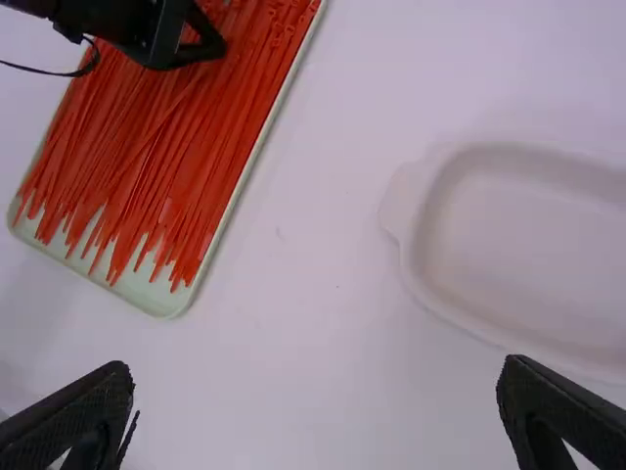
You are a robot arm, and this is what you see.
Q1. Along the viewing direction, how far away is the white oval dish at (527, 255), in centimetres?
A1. 29.5 cm

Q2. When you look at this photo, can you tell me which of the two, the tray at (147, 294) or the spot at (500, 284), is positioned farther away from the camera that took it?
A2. The tray at (147, 294)

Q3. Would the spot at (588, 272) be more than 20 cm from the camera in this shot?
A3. Yes

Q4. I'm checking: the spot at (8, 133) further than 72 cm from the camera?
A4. No

